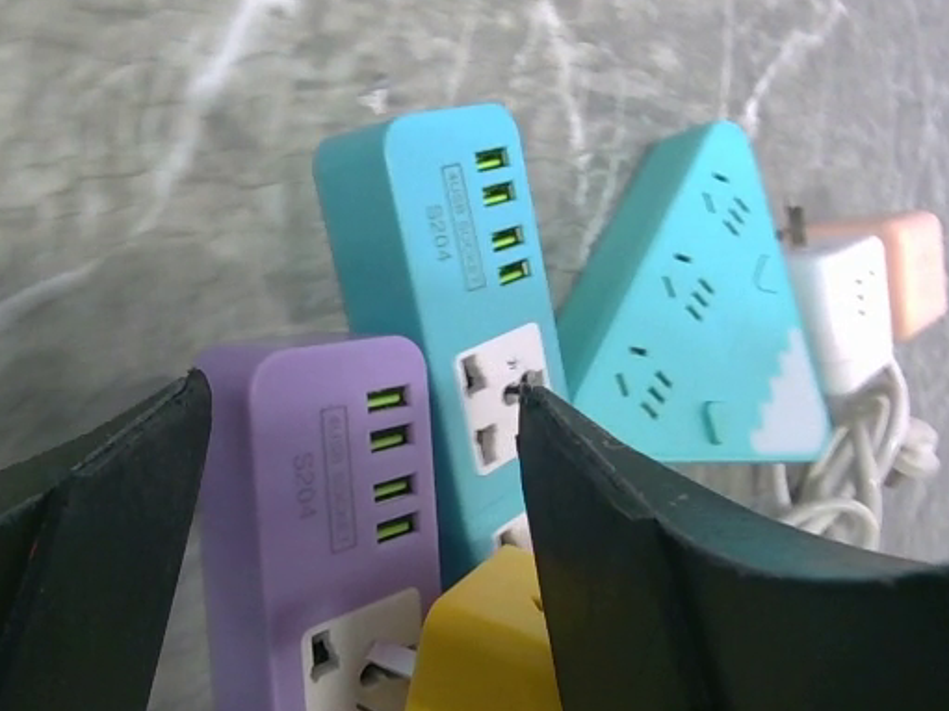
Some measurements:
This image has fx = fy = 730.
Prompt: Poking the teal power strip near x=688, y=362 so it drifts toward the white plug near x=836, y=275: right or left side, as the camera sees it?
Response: left

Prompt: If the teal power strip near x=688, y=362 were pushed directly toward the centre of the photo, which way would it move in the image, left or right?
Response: left

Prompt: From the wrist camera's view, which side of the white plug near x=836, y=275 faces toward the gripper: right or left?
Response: left

